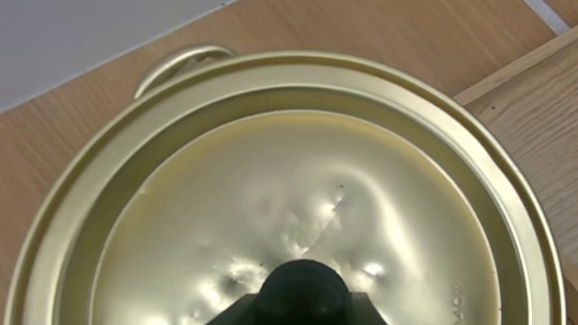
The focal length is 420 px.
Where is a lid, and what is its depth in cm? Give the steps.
Position in the image: (258, 162)
Opposite edges: (34, 225), (554, 251)
Apparent size = √((554 - 34)² + (251 - 225)²) = 521 px
Real size ≈ 17.2 cm
Distance = focal length · real size / apparent size = 420 · 17.2 / 521 = 13.9 cm
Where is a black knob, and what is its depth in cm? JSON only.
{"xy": [304, 297], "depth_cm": 11.3}
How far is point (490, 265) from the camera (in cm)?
14.7
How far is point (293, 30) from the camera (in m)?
0.276
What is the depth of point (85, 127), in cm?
24.8
